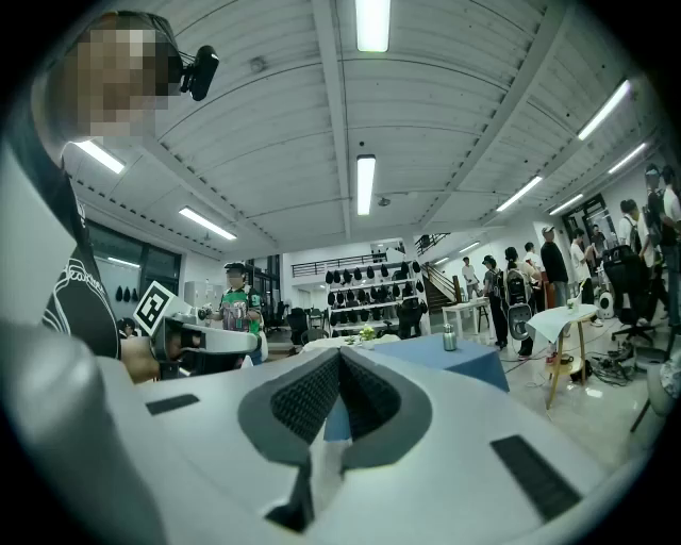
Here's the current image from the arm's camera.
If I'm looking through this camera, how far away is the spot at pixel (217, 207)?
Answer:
205 centimetres
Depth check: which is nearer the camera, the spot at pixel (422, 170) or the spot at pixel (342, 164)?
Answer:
The spot at pixel (342, 164)
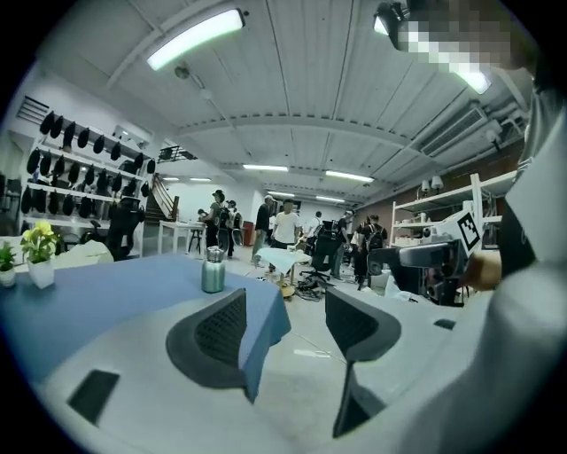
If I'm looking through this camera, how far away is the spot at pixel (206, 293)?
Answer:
36 centimetres
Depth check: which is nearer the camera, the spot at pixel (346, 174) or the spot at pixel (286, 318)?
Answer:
The spot at pixel (286, 318)
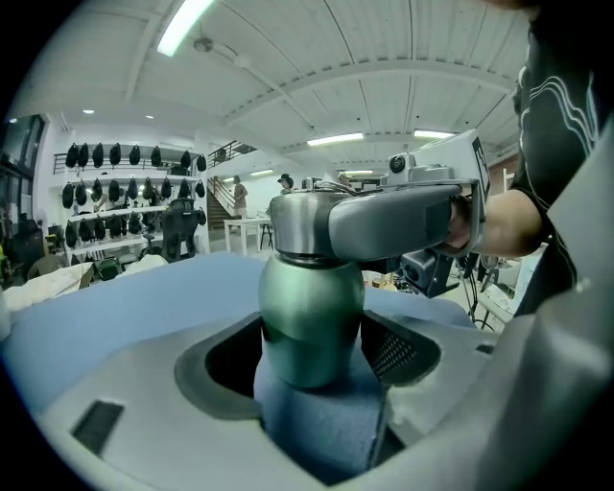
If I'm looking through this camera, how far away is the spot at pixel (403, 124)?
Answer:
220 centimetres
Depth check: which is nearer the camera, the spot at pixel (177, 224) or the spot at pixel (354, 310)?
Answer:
The spot at pixel (354, 310)
